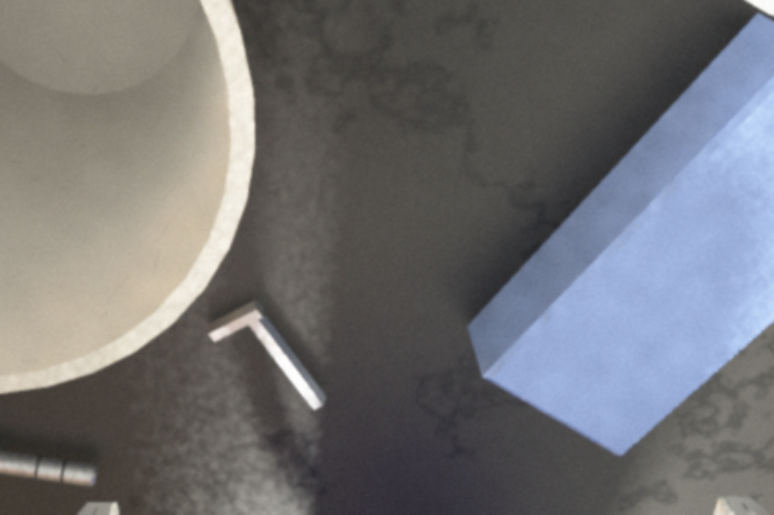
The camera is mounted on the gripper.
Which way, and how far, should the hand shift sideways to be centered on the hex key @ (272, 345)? Left 0.024m
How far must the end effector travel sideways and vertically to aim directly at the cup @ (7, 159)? Left 0.077m; up 0.025m
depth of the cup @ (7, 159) 0.176m
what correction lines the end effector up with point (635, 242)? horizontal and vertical Right 0.058m; up 0.001m
